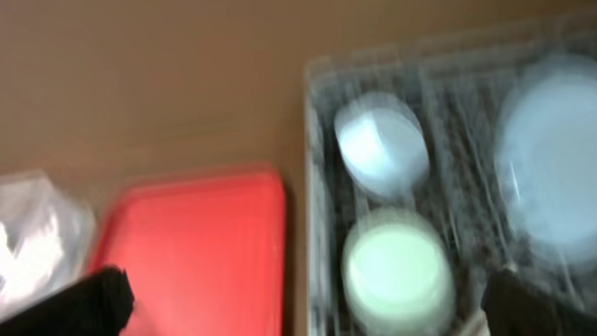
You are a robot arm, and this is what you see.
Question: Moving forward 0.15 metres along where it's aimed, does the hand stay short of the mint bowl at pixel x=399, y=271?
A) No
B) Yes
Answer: B) Yes

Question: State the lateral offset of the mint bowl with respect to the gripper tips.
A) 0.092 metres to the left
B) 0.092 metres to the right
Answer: B) 0.092 metres to the right

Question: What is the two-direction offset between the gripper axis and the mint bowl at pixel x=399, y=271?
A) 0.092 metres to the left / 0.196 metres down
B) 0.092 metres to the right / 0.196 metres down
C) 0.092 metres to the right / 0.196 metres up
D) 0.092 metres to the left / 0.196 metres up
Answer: B) 0.092 metres to the right / 0.196 metres down

